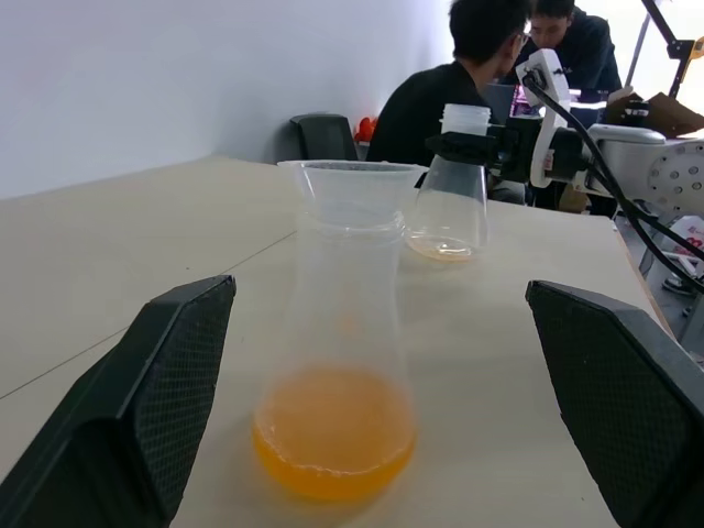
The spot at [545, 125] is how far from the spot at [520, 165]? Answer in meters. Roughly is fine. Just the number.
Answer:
0.04
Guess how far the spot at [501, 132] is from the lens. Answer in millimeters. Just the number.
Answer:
371
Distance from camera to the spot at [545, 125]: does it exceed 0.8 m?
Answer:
No.
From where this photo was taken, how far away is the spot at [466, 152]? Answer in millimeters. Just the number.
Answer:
380
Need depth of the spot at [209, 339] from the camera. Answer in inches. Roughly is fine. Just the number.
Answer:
3
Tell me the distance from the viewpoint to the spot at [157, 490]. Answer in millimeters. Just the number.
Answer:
62
